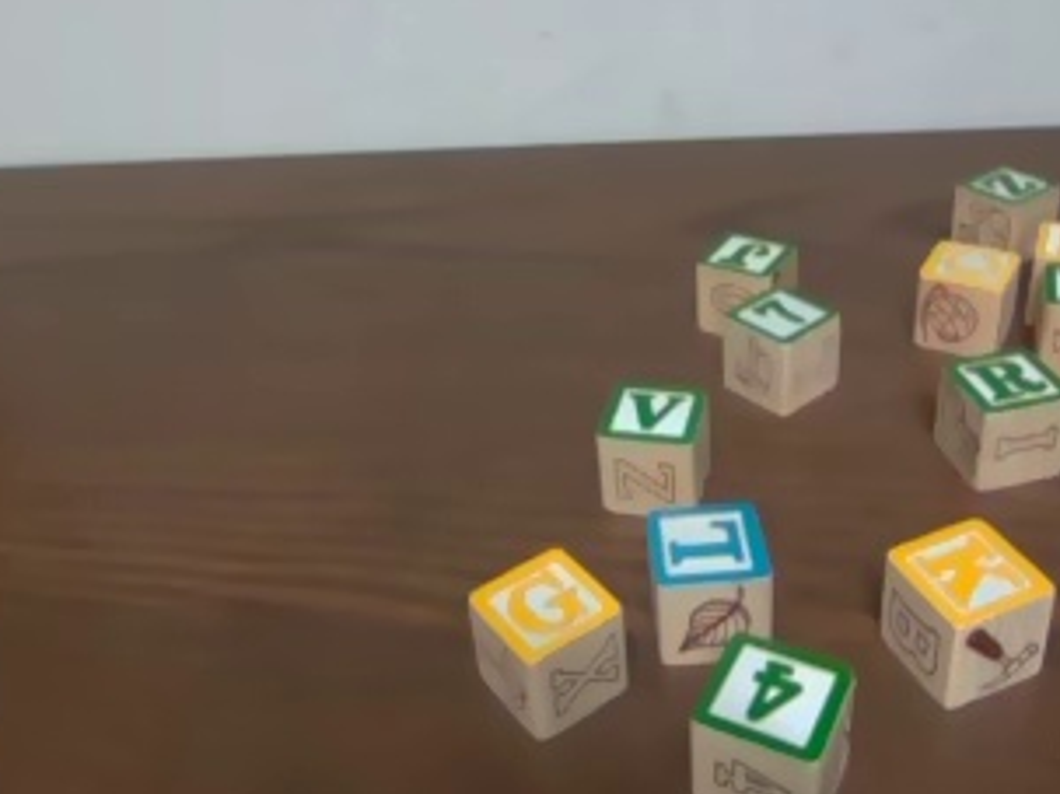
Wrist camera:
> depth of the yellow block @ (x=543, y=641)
280 mm
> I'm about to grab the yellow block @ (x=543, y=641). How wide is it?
40 mm
